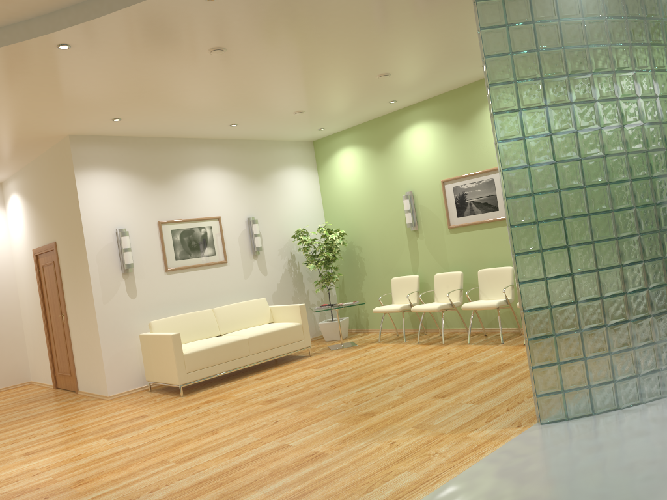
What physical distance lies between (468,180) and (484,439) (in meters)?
4.62

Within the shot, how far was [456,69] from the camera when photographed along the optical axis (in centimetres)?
693

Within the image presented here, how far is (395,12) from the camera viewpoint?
4929 millimetres

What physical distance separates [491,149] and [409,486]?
17.2 feet

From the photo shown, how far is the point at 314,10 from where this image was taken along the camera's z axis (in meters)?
4.63

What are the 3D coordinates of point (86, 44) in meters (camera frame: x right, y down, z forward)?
(-1.98, -1.64, 4.62)

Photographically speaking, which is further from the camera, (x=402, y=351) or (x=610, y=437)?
(x=402, y=351)

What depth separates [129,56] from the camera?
16.4 feet

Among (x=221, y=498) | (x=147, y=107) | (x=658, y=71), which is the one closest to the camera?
(x=221, y=498)

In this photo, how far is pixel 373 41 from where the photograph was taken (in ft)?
18.2

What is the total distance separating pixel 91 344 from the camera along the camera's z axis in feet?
24.3

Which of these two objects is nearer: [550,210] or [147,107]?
[550,210]

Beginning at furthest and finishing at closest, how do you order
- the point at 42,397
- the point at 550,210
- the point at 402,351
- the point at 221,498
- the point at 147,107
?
1. the point at 42,397
2. the point at 402,351
3. the point at 147,107
4. the point at 550,210
5. the point at 221,498

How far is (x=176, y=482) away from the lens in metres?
4.00

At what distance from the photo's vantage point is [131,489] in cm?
400

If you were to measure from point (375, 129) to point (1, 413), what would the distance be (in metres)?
6.51

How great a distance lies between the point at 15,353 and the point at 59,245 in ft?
8.98

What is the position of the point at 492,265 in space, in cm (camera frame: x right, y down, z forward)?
(213, 21, 775)

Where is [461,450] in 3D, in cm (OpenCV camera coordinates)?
(84, 131, 378)

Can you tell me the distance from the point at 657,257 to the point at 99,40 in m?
4.58

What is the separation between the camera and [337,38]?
5.31 m

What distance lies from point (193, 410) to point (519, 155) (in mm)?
4105

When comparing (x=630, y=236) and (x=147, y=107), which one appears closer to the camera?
(x=630, y=236)
